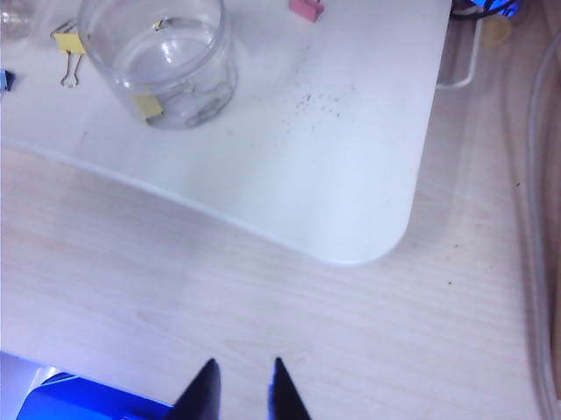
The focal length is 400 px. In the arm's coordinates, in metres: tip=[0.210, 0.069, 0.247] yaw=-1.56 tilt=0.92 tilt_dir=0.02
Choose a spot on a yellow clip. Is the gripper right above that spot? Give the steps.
Yellow clip: pixel (68, 43)
Where the gripper would land: (276, 364)
Gap right in the picture: about -0.177 m
Gap up in the picture: about 0.242 m
Picture right, in the arm's axes = (cos(yaw), sin(yaw)) = (cos(-1.56), sin(-1.56)) = (0.011, -1.000)
Picture up, in the arm's axes = (-sin(yaw), cos(yaw)) = (1.000, 0.011)
Move = gap right * picture right + gap up * picture up = -0.177 * (0.011, -1.000) + 0.242 * (1.000, 0.011) = (0.240, 0.180) m
Goal = tip + move = (0.210, 0.069) + (0.240, 0.180) = (0.450, 0.249) m
Distance to move = sqrt(0.240^2 + 0.180^2) = 0.300 m
Lined up (within 0.02 m)? 0.300 >= 0.02, so no
